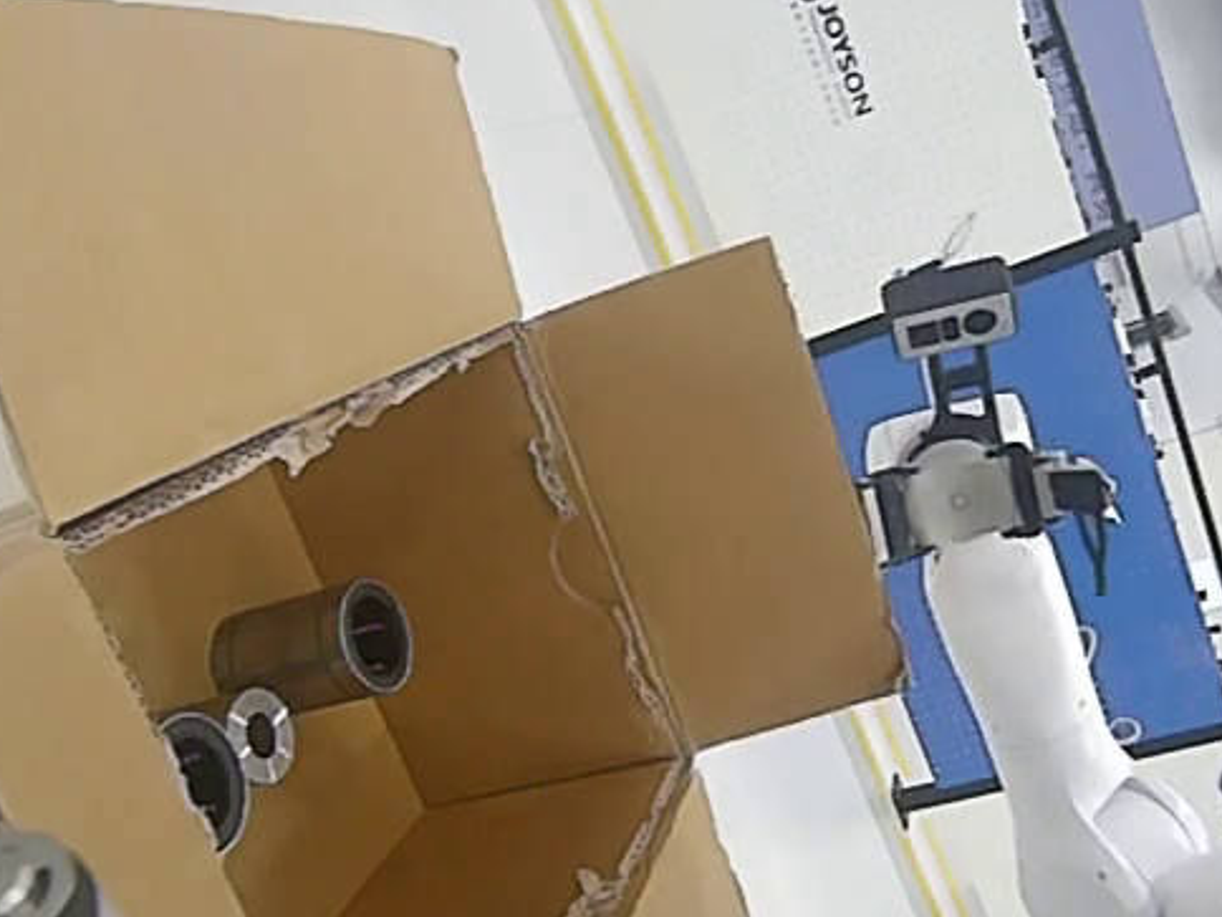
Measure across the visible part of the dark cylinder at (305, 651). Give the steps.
Real span ≈ 8.5 cm
Edge pixels: (209, 671), (407, 630)
Span in the image = √((407 - 209)² + (671 - 630)²) = 202 px
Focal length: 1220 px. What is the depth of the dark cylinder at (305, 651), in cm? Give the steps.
Depth = focal length × real span / span in the image = 1220 × 8.5 / 202 = 51.3 cm
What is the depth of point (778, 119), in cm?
305.5
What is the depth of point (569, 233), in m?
2.70
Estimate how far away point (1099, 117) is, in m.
2.94
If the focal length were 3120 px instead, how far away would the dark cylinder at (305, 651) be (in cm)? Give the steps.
Depth = focal length × real span / span in the image = 3120 × 8.5 / 202 = 131.3 cm
